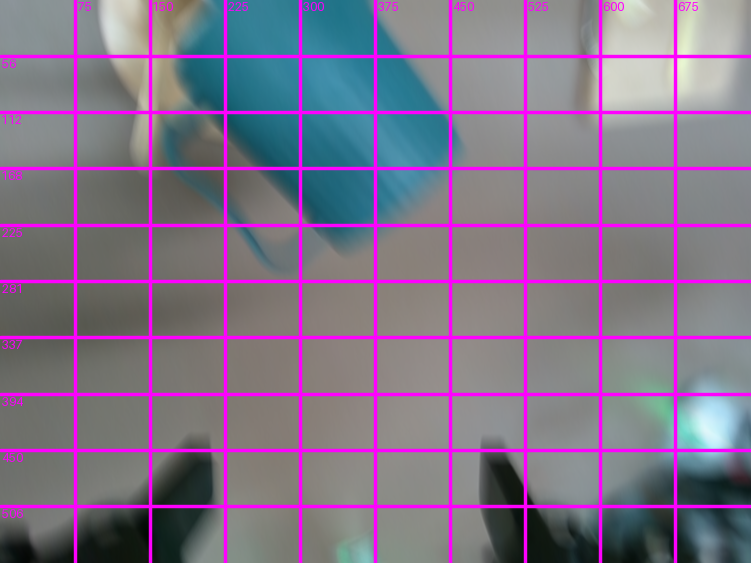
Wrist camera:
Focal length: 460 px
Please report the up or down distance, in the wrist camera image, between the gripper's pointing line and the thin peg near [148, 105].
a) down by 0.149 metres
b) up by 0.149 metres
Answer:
b)
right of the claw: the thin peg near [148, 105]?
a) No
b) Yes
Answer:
a)
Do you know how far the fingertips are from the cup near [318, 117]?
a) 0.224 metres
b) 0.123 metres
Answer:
b)
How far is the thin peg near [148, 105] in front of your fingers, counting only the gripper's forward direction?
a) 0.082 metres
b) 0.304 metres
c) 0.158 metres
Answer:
a)
